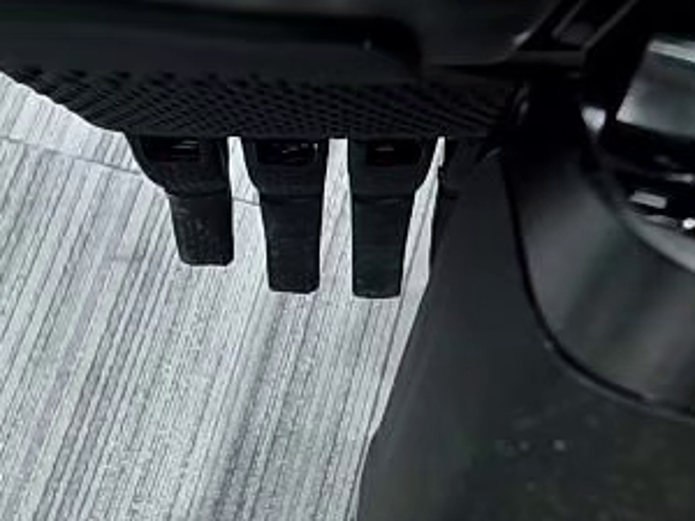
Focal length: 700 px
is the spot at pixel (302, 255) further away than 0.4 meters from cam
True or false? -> false
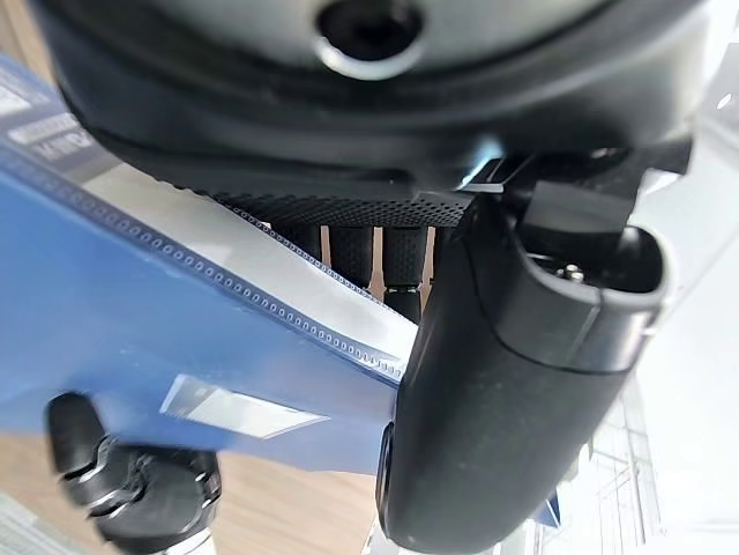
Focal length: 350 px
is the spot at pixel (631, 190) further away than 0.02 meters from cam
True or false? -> true
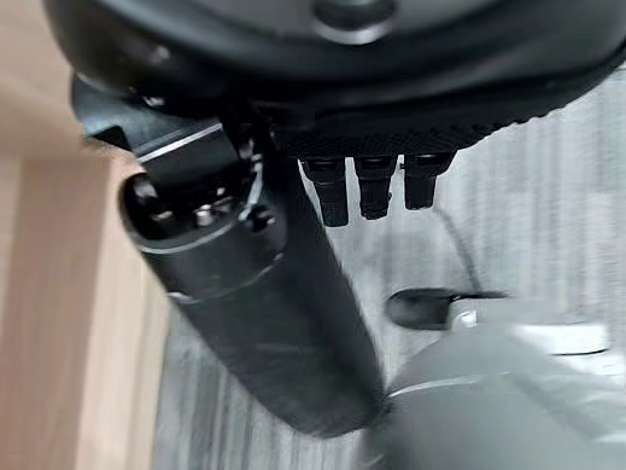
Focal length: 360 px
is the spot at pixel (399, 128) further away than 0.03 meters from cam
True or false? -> true
